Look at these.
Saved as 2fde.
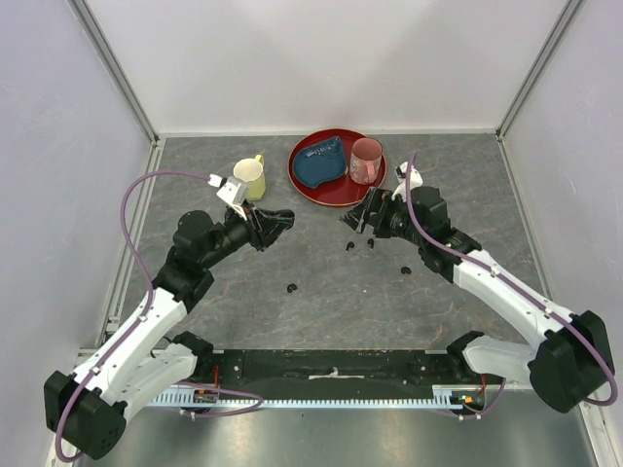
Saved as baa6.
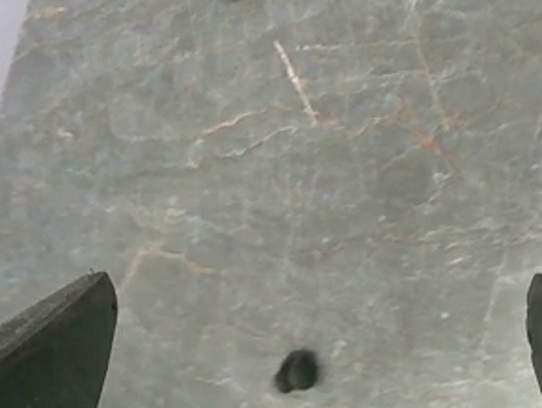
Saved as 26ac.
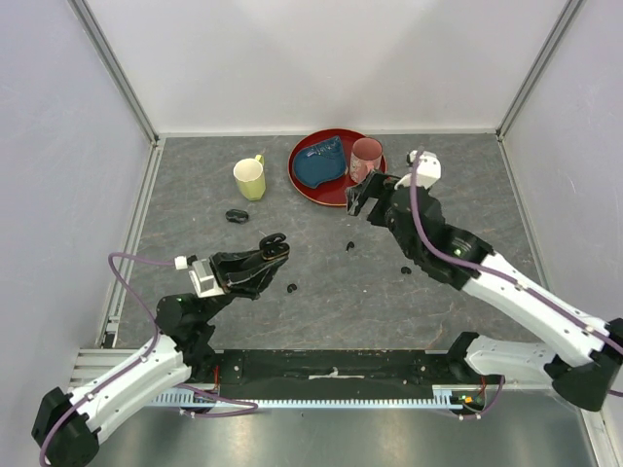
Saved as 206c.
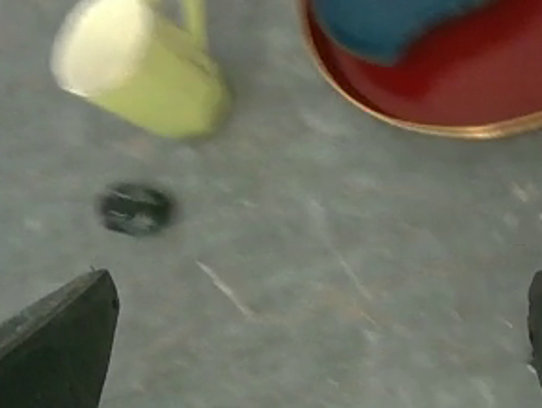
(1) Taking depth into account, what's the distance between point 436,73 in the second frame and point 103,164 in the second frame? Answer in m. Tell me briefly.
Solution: About 0.294 m, straight-line.
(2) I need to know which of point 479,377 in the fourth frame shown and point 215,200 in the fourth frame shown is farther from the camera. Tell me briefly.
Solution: Point 215,200 in the fourth frame shown.
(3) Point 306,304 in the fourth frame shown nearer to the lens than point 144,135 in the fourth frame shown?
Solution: Yes
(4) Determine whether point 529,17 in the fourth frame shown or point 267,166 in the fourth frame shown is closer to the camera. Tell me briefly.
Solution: point 529,17 in the fourth frame shown
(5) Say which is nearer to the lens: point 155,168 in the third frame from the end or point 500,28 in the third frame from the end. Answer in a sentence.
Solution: The nearer one is point 500,28 in the third frame from the end.
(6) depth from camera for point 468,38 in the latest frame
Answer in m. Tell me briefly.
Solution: 0.481 m or so.
